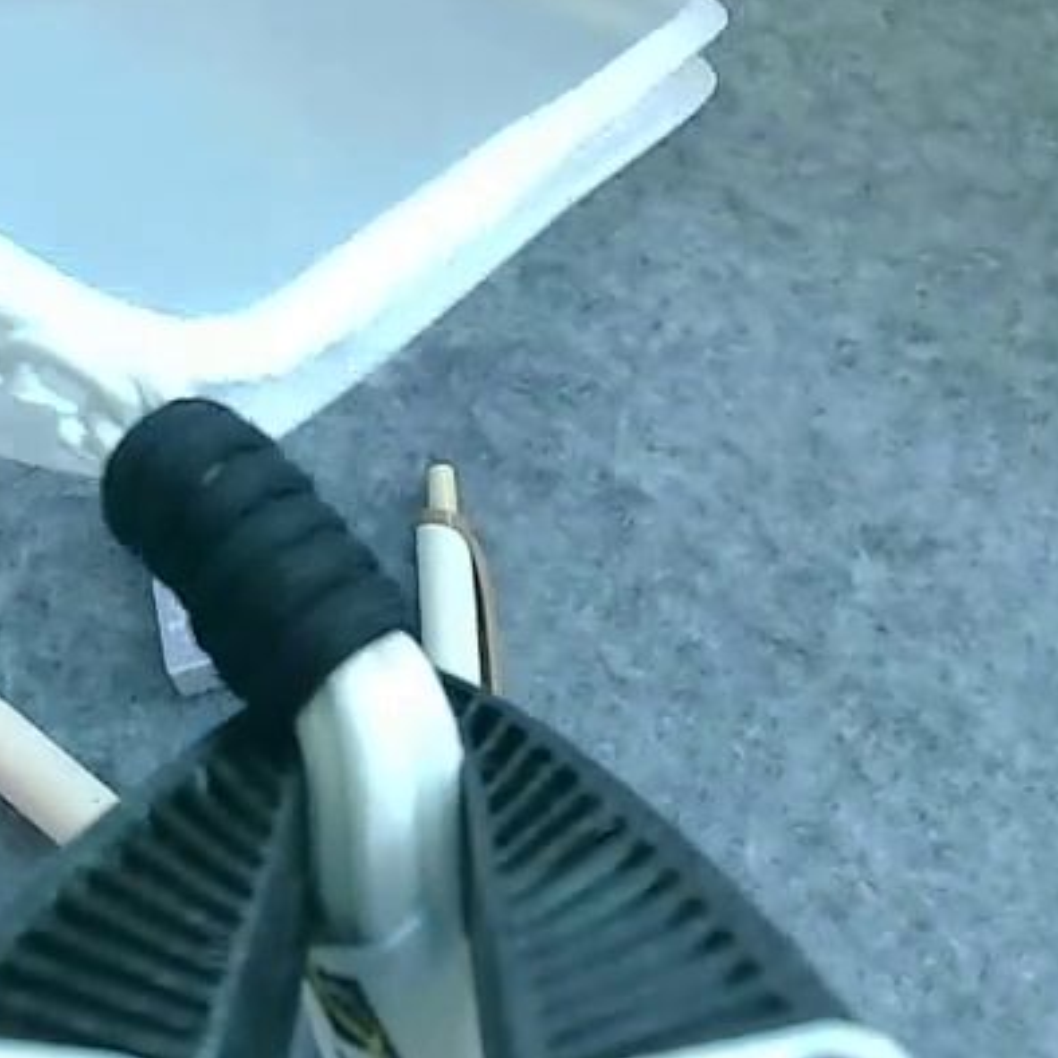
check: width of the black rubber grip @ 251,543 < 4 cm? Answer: yes
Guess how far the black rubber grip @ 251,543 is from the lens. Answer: About 10.9 cm from the camera.
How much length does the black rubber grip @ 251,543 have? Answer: Looks like 2.9 cm.
